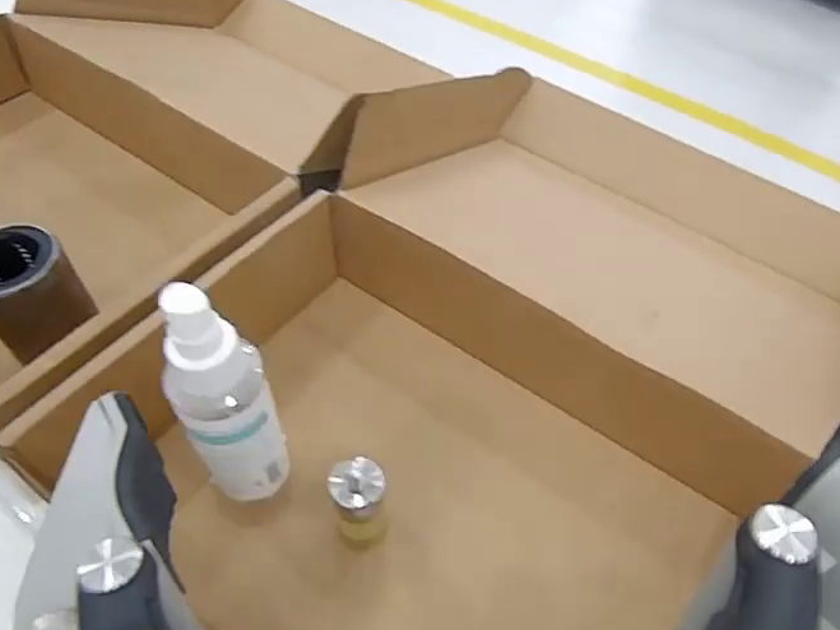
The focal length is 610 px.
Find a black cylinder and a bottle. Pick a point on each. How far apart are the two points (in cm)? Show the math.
Black cylinder: at (15, 279), depth ≈ 29.8 cm
Bottle: at (219, 407), depth ≈ 24.3 cm
Gap in the image plane ≈ 13.8 cm
Depth gap = 29.8 - 24.3 = 5.5 cm
Distance = √(gap in the image plane² + depth gap²) = √(13.8² + 5.5²) = 14.9 cm
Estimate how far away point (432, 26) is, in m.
1.821
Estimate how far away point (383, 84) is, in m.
0.550
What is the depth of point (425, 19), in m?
1.846
